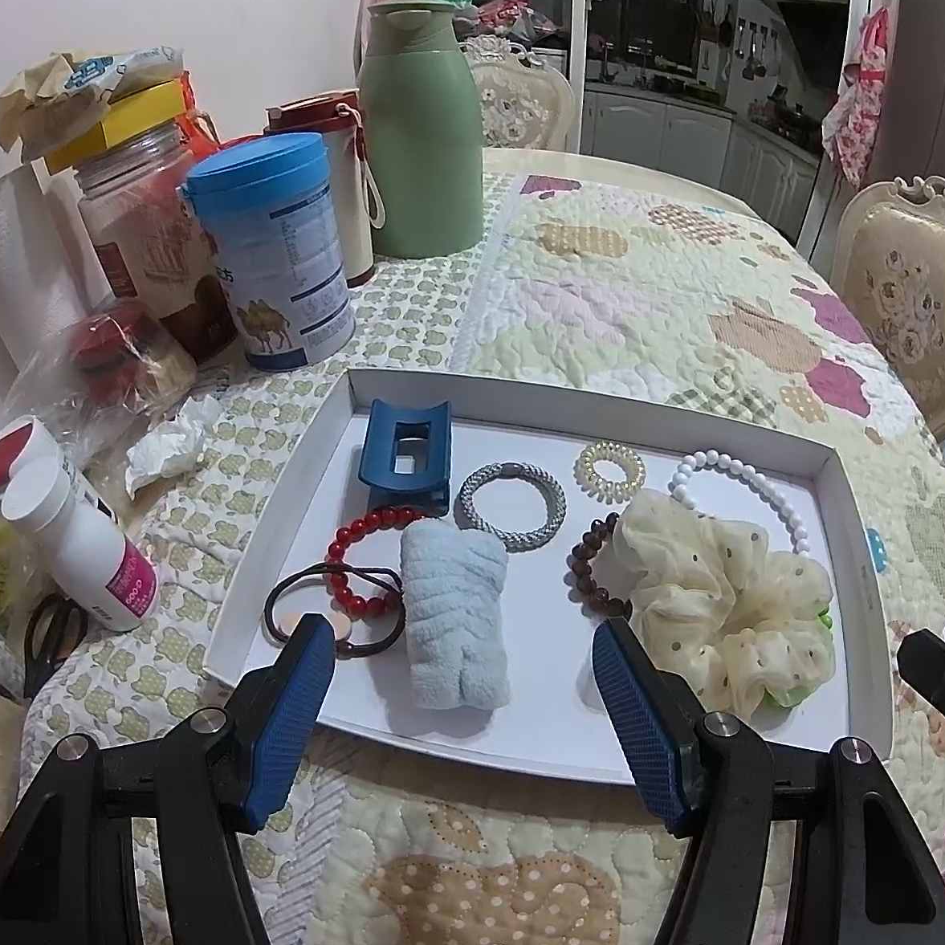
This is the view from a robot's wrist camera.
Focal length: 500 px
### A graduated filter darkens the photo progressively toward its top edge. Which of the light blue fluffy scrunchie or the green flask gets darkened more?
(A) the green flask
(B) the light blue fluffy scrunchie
A

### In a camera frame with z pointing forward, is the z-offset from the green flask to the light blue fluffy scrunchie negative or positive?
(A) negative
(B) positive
A

